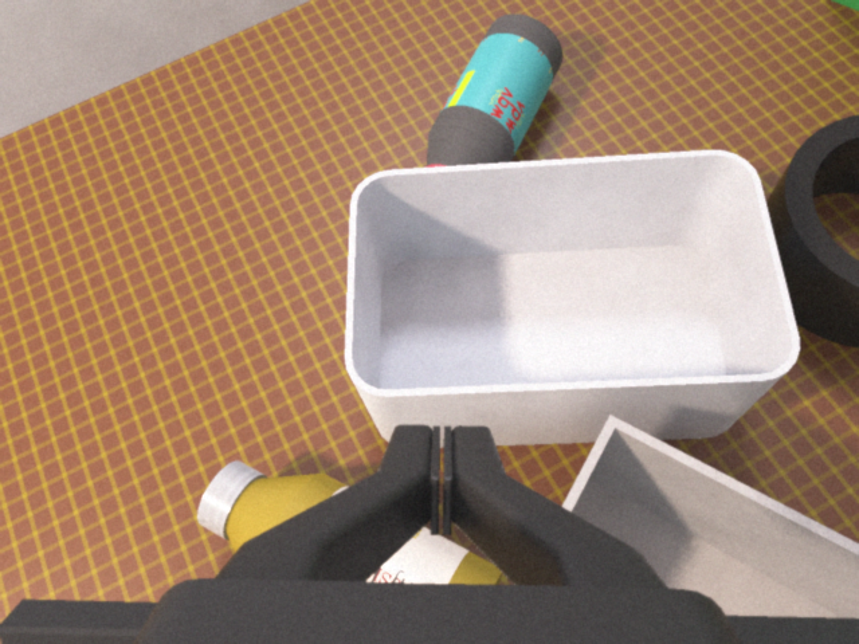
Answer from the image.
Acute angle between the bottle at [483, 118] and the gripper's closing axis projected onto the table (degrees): 65
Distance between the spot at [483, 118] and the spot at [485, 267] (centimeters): 7.4
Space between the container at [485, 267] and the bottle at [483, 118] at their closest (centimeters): 1.1
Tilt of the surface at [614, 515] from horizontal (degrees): 0
